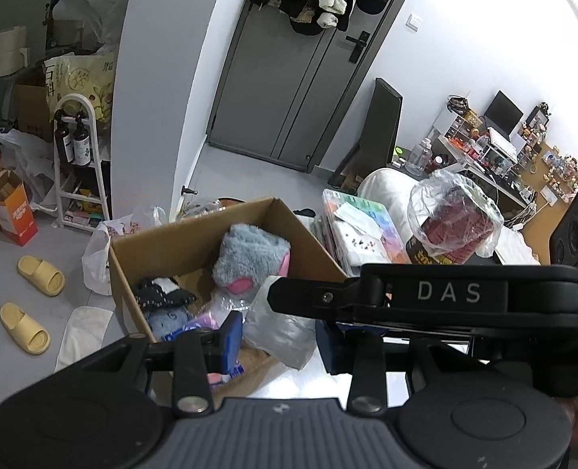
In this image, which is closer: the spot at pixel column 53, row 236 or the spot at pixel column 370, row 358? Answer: The spot at pixel column 370, row 358.
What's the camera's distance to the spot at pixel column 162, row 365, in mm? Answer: Approx. 86 mm.
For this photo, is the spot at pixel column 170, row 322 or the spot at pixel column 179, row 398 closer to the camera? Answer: The spot at pixel column 179, row 398.
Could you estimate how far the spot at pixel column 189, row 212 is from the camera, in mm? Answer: Approx. 1201 mm.
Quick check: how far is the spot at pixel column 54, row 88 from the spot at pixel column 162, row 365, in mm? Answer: Approx. 1041 mm.
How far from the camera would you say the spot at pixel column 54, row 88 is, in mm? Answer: Approx. 645 mm.
